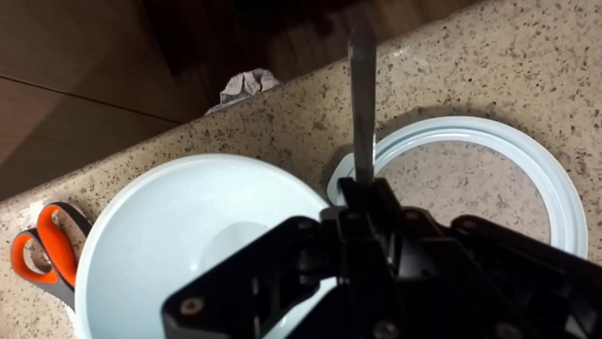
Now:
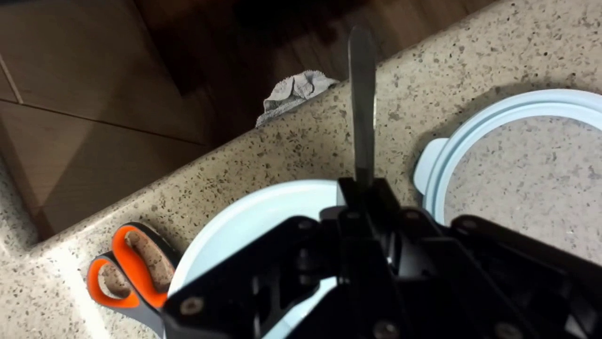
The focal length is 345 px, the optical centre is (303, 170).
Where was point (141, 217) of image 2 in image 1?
[70, 198]
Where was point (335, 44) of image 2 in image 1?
[330, 36]
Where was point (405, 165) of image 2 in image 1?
[323, 174]
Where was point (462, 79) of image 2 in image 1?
[387, 96]
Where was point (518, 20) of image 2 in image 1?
[447, 44]
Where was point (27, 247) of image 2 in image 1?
out of view
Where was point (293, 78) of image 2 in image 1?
[243, 75]
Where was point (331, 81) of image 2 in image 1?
[276, 82]
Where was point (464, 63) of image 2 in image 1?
[391, 81]
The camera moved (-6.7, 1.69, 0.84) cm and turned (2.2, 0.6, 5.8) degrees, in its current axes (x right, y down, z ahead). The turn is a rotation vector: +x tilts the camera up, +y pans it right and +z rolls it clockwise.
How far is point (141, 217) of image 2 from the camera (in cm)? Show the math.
Same point in image 1: (70, 198)
Lens distortion: small
Corrected for the turn = (70, 198) rotated by (-2.2, -0.6, -5.8) degrees = (68, 236)
Disparity in x = 68 - 141 = -73 px
Pixels from centre = 68 - 303 = -235 px
Depth = (focal length * move right - pixels from centre * move ahead) / disparity = (345 * (-6.7) - (-235) * 0.84) / (-73) = (-2311.5 - (-197.4)) / (-73) = -2114.1 / (-73) = 29.0 cm
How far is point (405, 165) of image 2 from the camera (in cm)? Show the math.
Same point in image 1: (323, 174)
Lens distortion: small
Corrected for the turn = (323, 174) rotated by (-2.2, -0.6, -5.8) degrees = (320, 185)
Disparity in x = 320 - 405 = -85 px
Pixels from centre = 320 - 303 = 17 px
Depth = (focal length * move right - pixels from centre * move ahead) / disparity = (345 * (-6.7) - 17 * 0.84) / (-85) = (-2311.5 - 14.28) / (-85) = -2325.78 / (-85) = 27.4 cm
